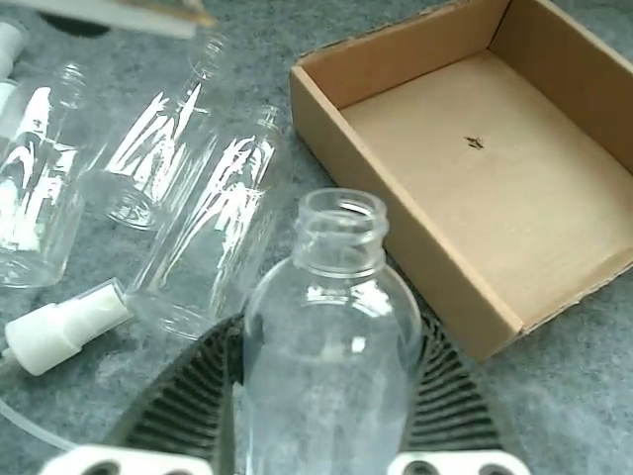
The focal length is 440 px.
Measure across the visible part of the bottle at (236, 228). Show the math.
Real span ~ 4.6 cm
Opposite edges: (186, 201), (266, 244)
Apparent span = sqrt((266 - 186)**2 + (244 - 201)**2) = 91 px
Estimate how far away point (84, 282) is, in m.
0.194
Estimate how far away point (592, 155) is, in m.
0.249
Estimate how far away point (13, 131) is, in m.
0.220
